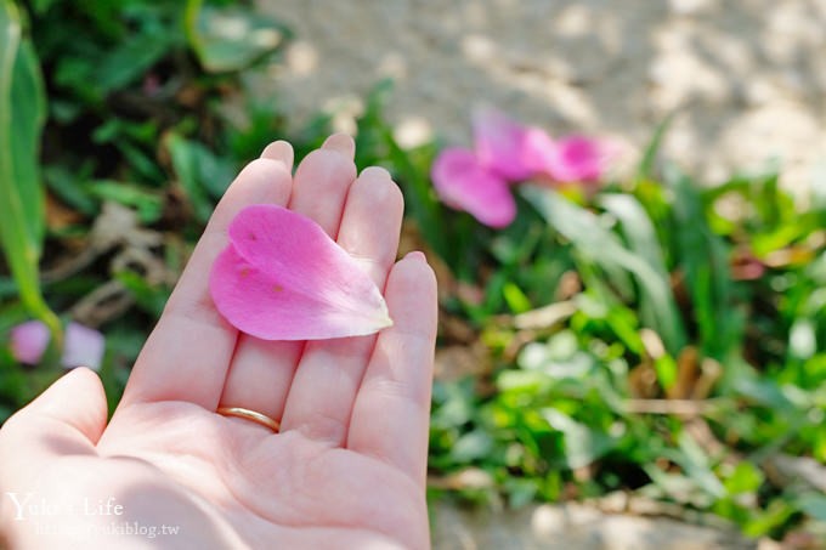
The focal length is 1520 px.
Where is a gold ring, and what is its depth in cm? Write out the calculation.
Position in the image: (250, 417)
Edges: (219, 407), (279, 425)
Apparent size = √((279 - 219)² + (425 - 407)²) = 63 px
Physical size ≈ 1.6 cm
Depth = focal length · physical size / apparent size = 1520 · 1.6 / 63 = 38.6 cm
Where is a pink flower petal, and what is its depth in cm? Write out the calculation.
Position in the image: (293, 279)
Edges: (225, 250), (390, 323)
Apparent size = √((390 - 225)² + (323 - 250)²) = 180 px
Physical size ≈ 4.8 cm
Depth = focal length · physical size / apparent size = 1520 · 4.8 / 180 = 40.5 cm
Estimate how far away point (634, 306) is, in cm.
59.3
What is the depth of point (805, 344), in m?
0.56
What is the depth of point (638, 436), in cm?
53.5
